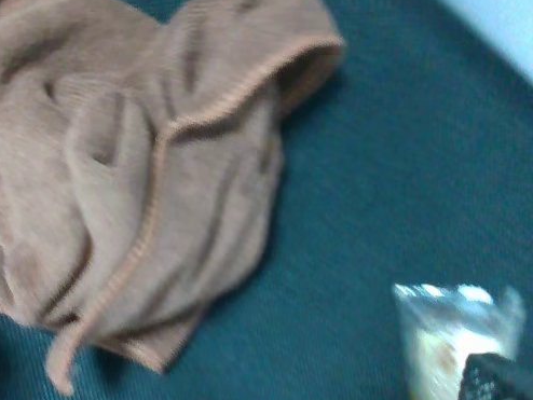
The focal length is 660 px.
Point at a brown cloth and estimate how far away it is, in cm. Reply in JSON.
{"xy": [109, 136], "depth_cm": 22.8}
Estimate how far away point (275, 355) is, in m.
0.298
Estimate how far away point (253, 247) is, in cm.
27.1
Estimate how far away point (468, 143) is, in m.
0.295
